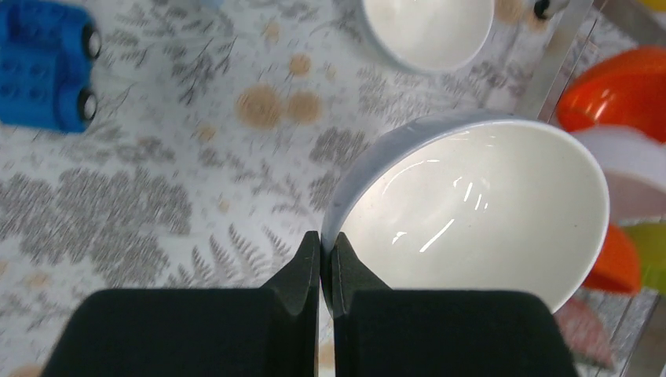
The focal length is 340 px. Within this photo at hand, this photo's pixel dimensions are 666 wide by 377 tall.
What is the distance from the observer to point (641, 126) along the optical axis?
0.985ft

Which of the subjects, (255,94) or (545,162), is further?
(255,94)

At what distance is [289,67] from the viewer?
12.21 inches

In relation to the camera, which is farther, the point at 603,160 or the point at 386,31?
the point at 386,31

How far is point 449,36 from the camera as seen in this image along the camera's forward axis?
1.019ft

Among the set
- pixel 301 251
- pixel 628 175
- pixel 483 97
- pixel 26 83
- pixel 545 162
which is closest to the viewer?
pixel 301 251

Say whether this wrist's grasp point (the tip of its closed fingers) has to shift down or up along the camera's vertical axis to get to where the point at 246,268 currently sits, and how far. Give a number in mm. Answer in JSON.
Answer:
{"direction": "down", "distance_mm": 52}

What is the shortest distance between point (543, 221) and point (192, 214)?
267mm

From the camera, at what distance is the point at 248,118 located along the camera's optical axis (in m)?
0.30

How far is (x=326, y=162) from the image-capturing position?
32.6cm

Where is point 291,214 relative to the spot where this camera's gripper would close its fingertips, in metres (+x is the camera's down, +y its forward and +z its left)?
(0.002, 0.173, 0.039)

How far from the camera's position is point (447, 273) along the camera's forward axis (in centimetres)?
17.8

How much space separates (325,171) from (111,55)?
0.20m

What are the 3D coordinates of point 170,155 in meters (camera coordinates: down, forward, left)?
(-0.031, 0.291, 0.142)

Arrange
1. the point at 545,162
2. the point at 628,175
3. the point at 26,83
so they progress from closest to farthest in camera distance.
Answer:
the point at 545,162 → the point at 26,83 → the point at 628,175

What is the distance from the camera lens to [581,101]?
30.7cm

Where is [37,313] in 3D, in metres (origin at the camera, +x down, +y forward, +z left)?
(0.101, 0.277, 0.246)

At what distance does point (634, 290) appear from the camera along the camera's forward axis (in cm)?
26.6

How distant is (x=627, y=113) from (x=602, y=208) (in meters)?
0.24

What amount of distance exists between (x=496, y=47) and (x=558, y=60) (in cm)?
7.9

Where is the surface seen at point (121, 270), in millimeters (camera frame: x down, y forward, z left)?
(68, 289, 184)

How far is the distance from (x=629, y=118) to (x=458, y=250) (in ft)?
0.83

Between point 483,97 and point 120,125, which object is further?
point 483,97

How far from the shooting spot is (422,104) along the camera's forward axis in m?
0.35

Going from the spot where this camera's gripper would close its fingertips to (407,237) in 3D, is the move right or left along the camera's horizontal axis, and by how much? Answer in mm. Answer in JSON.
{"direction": "right", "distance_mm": 40}

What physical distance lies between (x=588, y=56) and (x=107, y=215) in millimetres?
533

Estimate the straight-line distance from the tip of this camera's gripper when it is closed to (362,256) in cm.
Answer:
2.6
